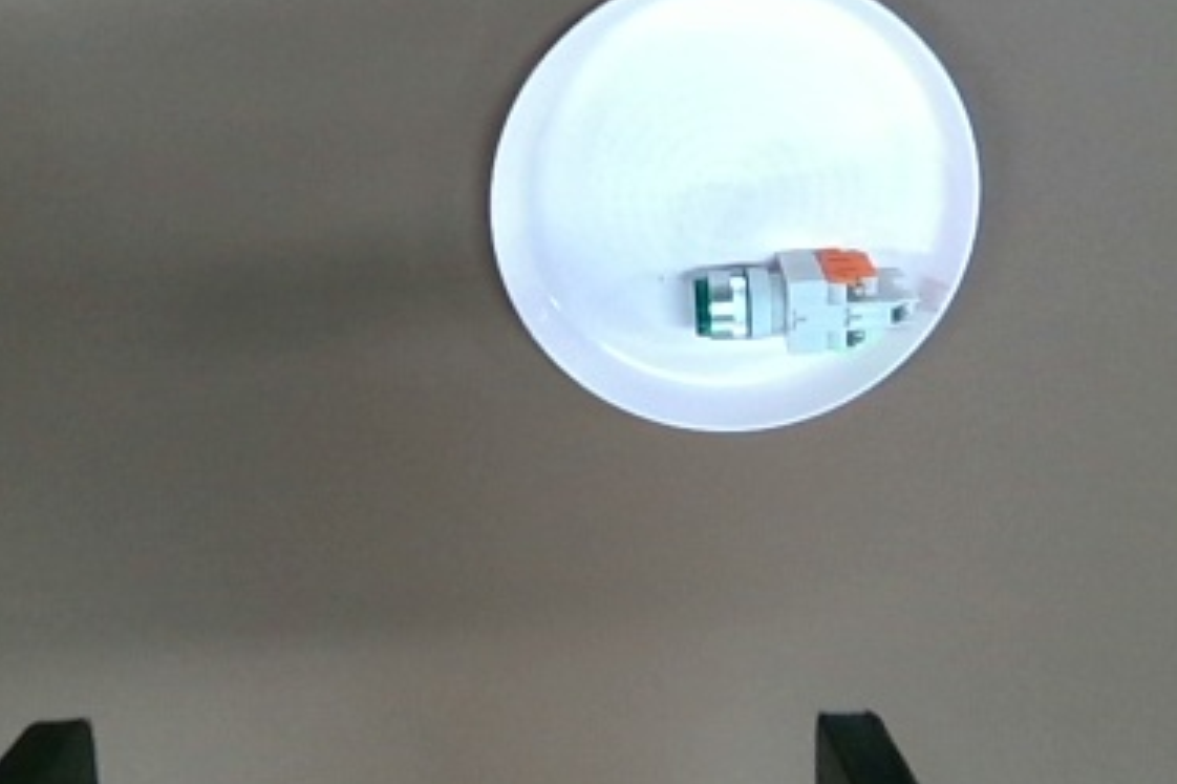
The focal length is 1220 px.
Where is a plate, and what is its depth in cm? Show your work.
Pixel: (737, 114)
Edge pixels: (492, 196), (977, 196)
Apparent size = 977 - 492 = 485 px
True size: about 18.4 cm
Depth = focal length * true size / apparent size = 1220 * 18.4 / 485 = 46.3 cm
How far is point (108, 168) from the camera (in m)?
0.489
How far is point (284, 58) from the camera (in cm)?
47.0
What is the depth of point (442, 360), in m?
0.510
